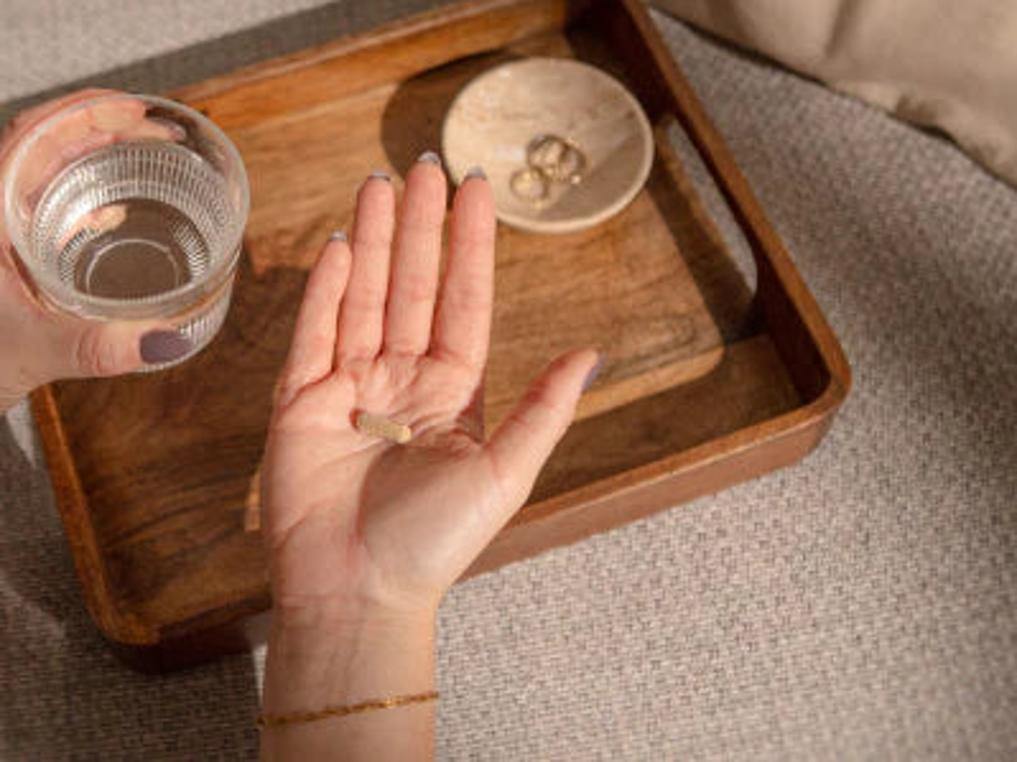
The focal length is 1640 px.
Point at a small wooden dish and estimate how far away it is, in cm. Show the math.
Pixel: (554, 113)
Endpoints: (447, 113), (651, 166)
Size in the image = √((651 - 447)² + (166 - 113)²) = 211 px
Real size ≈ 8.7 cm
Depth = focal length × real size / size in the image = 1640 × 8.7 / 211 = 67.6 cm
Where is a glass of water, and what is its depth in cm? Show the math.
Pixel: (131, 215)
Endpoints: (36, 126), (228, 301)
Size in the image = √((228 - 36)² + (301 - 126)²) = 260 px
Real size ≈ 9.5 cm
Depth = focal length × real size / size in the image = 1640 × 9.5 / 260 = 59.9 cm
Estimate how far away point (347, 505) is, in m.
0.56
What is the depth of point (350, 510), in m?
0.56
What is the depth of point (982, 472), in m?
0.68
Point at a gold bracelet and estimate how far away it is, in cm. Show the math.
Pixel: (345, 709)
Endpoints: (256, 722), (439, 694)
Size in the image = √((439 - 256)² + (722 - 694)²) = 185 px
Real size ≈ 6.4 cm
Depth = focal length × real size / size in the image = 1640 × 6.4 / 185 = 56.7 cm
